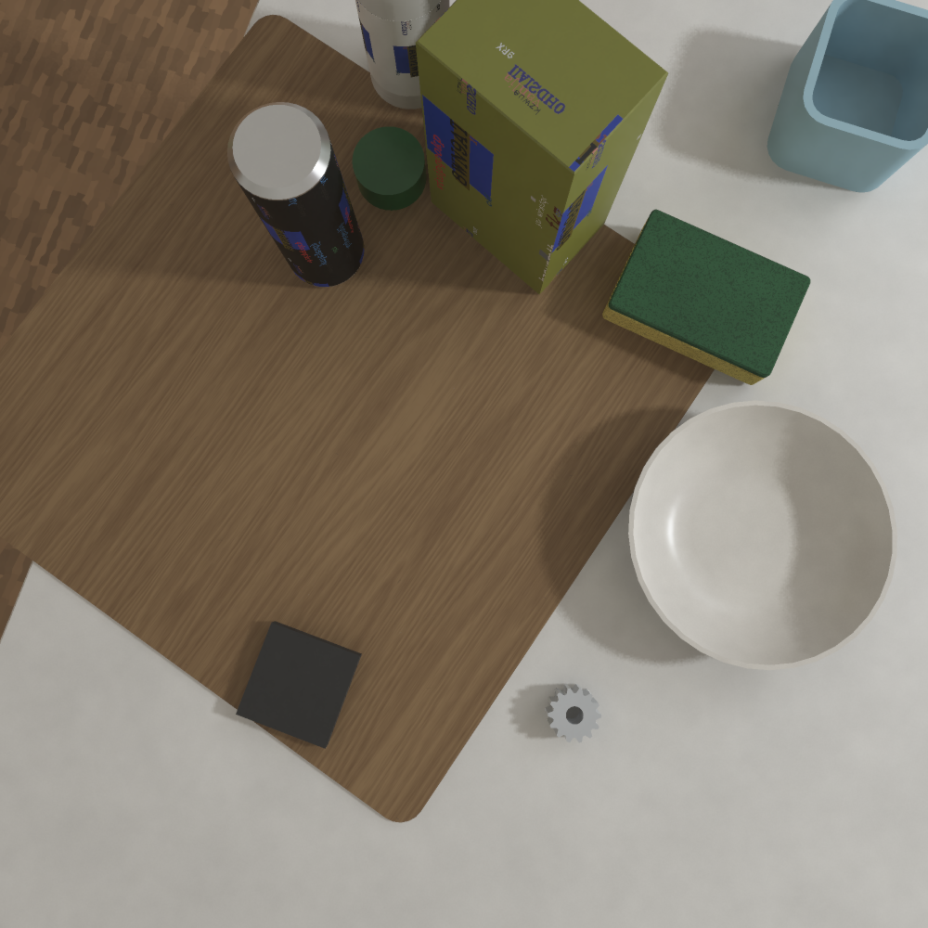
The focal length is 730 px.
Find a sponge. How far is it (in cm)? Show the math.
Position in the image: (706, 298)
Edges: (627, 261), (787, 334)
Apparent size = sqrt((787 - 627)**2 + (334 - 261)**2) = 176 px
Physical size ~ 11.2 cm
Distance from the camera = focal length * physical size / apparent size = 730 * 11.2 / 176 = 46.5 cm
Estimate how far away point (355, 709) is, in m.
0.47
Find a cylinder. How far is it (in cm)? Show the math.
Position in the image: (390, 168)
Edges: (383, 128), (395, 208)
Apparent size = sqrt((395 - 383)**2 + (208 - 128)**2) = 81 px
Physical size ~ 5.3 cm
Distance from the camera = focal length * physical size / apparent size = 730 * 5.3 / 81 = 47.8 cm
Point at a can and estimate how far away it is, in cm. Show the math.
Position in the image: (298, 191)
Edges: (258, 215), (341, 174)
Apparent size = sqrt((341 - 258)**2 + (215 - 174)**2) = 93 px
Physical size ~ 5.0 cm
Distance from the camera = focal length * physical size / apparent size = 730 * 5.0 / 93 = 39.2 cm
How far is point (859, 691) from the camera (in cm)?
47.3
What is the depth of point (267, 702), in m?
0.46
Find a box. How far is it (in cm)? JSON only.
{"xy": [531, 124], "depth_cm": 34.1}
